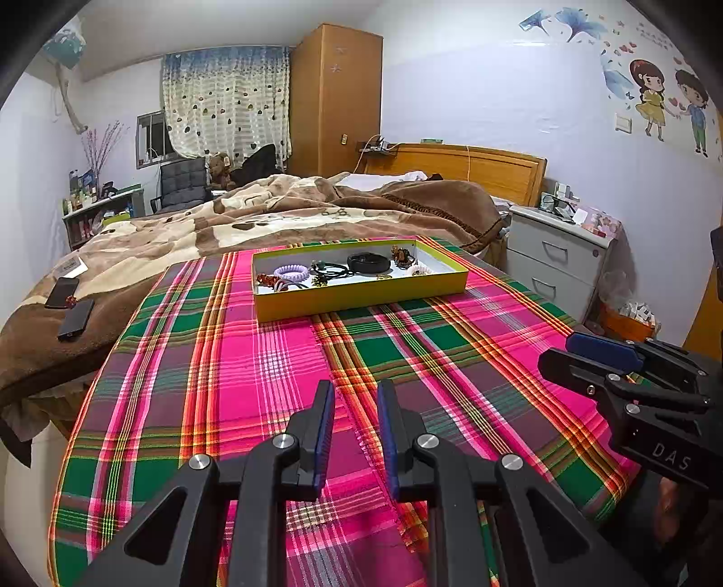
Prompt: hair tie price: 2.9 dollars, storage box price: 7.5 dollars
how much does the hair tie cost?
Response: 2.9 dollars

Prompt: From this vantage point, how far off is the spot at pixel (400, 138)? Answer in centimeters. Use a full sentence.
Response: The estimated depth of the spot at pixel (400, 138) from the camera is 180.1 cm.

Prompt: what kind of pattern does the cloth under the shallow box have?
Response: it has a plaid pattern of crossing stripes.

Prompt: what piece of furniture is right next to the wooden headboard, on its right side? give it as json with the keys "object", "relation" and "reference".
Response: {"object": "nightstand with drawers", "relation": "next to", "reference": "wooden headboard"}

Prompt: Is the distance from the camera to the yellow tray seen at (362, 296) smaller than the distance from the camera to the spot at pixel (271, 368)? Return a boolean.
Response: false

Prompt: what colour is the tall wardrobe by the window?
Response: the tall wardrobe is brown.

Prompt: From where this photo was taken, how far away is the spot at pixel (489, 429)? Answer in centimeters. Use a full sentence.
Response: The spot at pixel (489, 429) lies at roughly 17.7 cm from the camera.

